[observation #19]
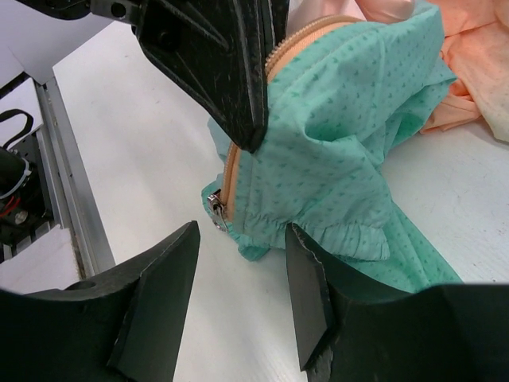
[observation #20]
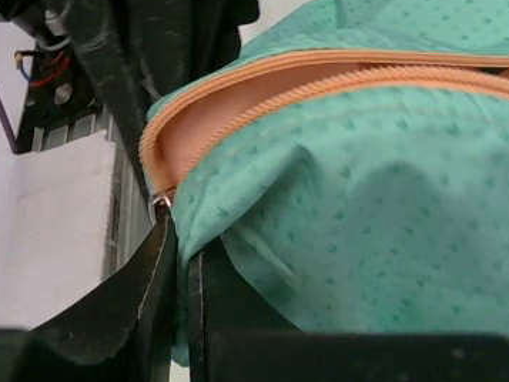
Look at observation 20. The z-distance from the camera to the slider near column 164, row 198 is 159 mm.
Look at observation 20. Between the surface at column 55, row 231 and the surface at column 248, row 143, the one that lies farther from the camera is the surface at column 55, row 231.
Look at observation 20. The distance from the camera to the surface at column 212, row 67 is 186 mm.
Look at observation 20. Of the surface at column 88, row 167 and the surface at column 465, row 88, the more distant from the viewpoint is the surface at column 88, row 167.
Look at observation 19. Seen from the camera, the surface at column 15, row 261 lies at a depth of 377 mm.
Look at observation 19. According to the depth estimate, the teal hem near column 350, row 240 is 160 mm from the camera.
